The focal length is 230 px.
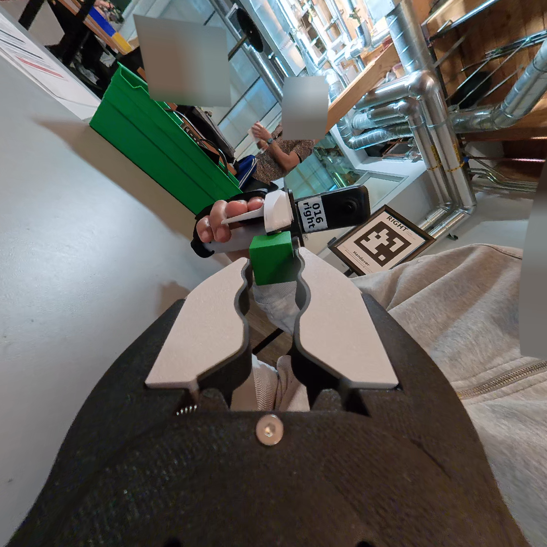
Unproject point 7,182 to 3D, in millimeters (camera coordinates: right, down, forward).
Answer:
(-196, -67, 169)

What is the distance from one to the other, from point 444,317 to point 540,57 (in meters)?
2.34

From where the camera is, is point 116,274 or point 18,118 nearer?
point 116,274

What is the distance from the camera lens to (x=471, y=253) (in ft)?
1.12

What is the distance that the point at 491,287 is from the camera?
0.963ft

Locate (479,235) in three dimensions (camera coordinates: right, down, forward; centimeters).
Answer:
(229.6, -42.1, 256.0)

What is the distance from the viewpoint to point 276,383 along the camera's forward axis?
413 mm

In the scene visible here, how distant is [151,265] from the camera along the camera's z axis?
0.24 meters

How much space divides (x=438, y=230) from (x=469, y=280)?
3.08 m

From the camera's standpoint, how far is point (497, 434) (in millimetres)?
191

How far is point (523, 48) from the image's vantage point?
208.6 centimetres

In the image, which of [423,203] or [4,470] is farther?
[423,203]

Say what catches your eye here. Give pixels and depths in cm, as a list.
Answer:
- framed sign [381, 241]: 90.5 cm
- grey sleeve [444, 310]: 30.3 cm
- green block [271, 260]: 13.6 cm
- pale grey table [59, 236]: 17.1 cm

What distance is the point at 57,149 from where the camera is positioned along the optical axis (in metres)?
0.25

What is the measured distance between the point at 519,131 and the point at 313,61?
119.74 inches

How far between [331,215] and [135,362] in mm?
251

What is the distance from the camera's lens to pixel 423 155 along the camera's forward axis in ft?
8.50

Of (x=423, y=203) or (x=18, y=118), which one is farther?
(x=423, y=203)
